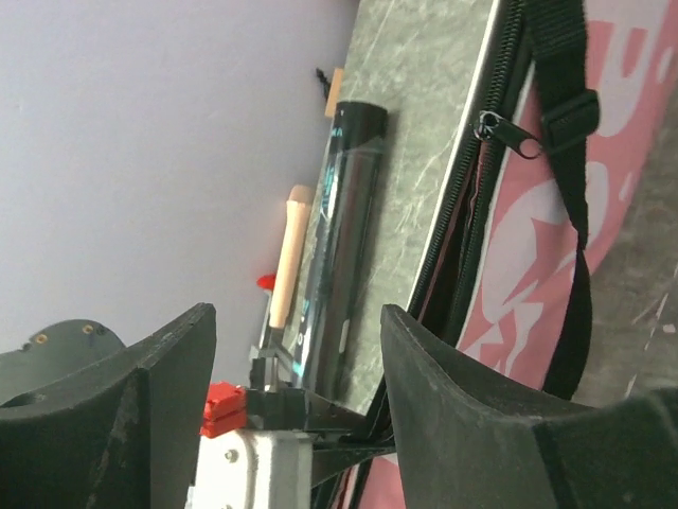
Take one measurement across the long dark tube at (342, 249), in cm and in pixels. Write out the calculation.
Real size ≈ 6.0 cm
Endpoints: (316, 245), (361, 253)
Size in pixels = √((361 − 316)² + (253 − 245)²) = 46 px
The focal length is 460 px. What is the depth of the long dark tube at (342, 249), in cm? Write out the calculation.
Depth = focal length × real size ÷ size in pixels = 460 × 6.0 ÷ 46 = 60.0 cm
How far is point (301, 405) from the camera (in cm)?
24.3
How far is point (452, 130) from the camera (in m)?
0.50
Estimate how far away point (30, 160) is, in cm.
59.0
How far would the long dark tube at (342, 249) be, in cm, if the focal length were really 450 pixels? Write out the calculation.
Depth = focal length × real size ÷ size in pixels = 450 × 6.0 ÷ 46 = 58.7 cm
